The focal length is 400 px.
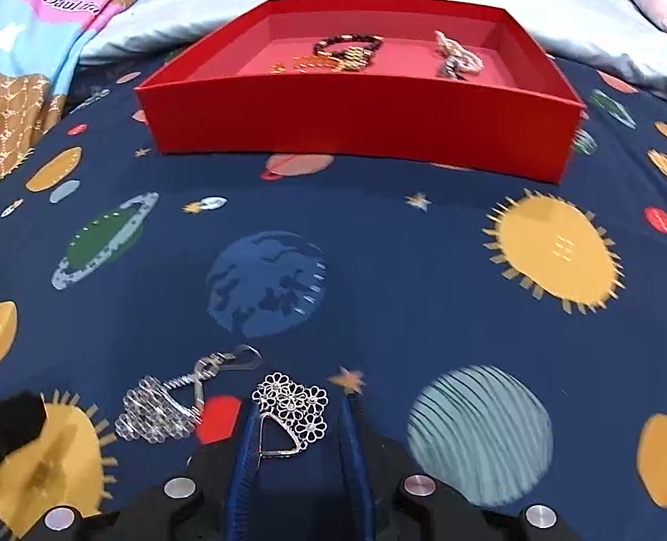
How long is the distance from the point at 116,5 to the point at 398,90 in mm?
624

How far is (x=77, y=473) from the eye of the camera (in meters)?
0.111

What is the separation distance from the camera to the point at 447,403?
0.125 m

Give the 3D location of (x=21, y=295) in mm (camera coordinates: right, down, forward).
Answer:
(-168, 9, 170)

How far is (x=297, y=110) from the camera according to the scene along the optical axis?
198 mm

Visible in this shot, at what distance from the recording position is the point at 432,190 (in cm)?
19.3

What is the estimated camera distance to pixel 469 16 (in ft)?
1.059

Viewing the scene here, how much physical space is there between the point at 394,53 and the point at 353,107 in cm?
18.7

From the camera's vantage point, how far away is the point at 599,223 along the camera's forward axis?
17.5 cm

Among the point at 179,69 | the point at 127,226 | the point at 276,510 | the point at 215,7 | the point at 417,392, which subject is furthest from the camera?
the point at 215,7

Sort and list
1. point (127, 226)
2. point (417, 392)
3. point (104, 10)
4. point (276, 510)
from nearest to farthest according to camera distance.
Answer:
point (276, 510) < point (417, 392) < point (127, 226) < point (104, 10)

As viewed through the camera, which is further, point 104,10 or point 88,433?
point 104,10

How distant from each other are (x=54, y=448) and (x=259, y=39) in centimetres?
38.1

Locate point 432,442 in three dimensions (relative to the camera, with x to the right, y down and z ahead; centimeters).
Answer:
(3.2, 5.4, 11.7)

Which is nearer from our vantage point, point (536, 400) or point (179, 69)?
point (536, 400)

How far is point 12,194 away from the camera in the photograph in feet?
0.803

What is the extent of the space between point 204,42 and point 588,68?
0.373 metres

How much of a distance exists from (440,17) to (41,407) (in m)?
0.427

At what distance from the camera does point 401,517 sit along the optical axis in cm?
6.8

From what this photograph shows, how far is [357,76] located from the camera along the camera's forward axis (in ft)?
0.575

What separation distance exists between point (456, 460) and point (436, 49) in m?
0.357

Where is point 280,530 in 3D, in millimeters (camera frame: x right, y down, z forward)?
(-15, 77, 101)

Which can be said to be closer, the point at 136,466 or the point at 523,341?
the point at 136,466
